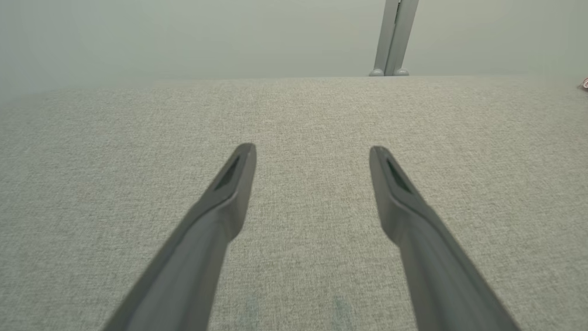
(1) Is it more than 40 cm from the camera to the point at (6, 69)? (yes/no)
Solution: Yes.
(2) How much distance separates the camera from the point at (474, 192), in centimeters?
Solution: Maybe 20.6 cm.
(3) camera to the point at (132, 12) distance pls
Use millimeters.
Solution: The point at (132, 12) sits about 534 mm away.
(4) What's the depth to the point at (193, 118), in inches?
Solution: The depth is 11.0 in.
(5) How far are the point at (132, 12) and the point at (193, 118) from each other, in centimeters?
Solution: The distance is about 42.0 cm.
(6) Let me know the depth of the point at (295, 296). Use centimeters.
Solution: 15.8 cm from the camera.
